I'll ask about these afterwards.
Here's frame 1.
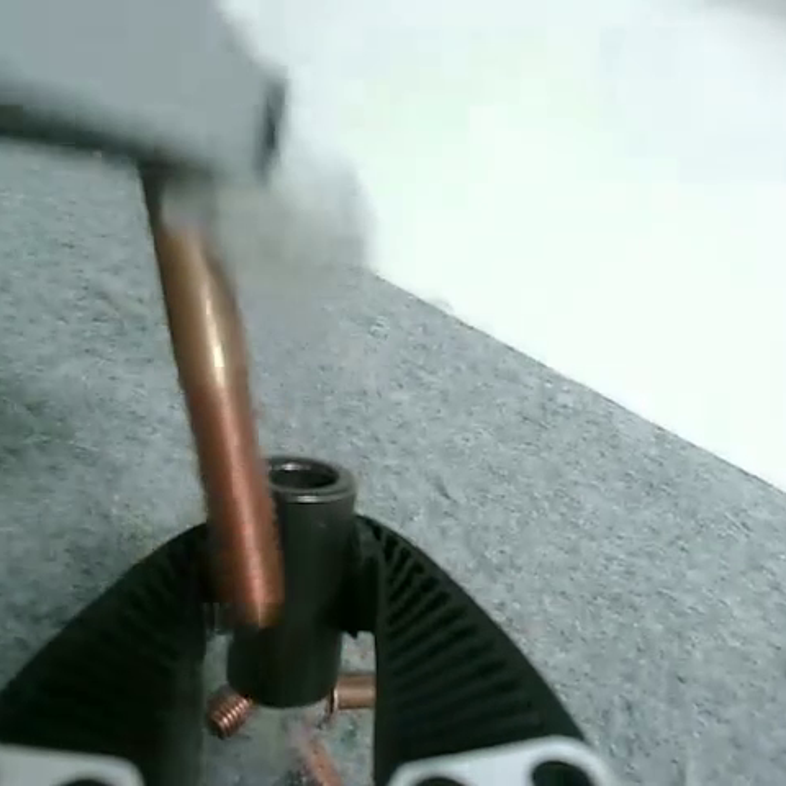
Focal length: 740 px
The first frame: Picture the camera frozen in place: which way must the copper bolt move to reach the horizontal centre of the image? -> right
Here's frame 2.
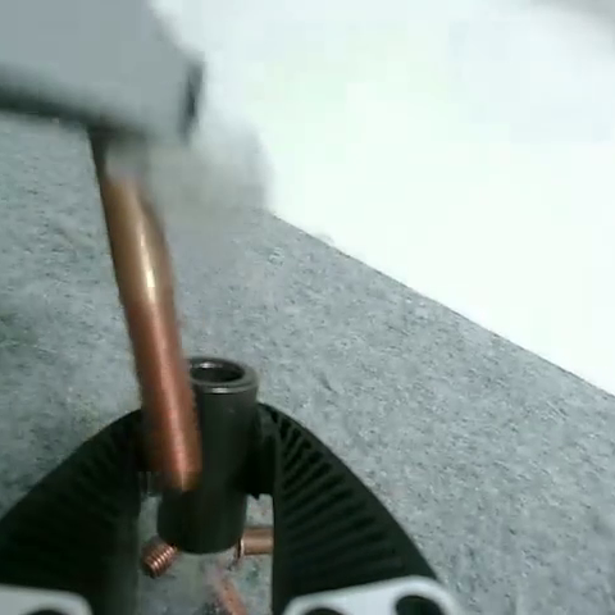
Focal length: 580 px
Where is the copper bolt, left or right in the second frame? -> left
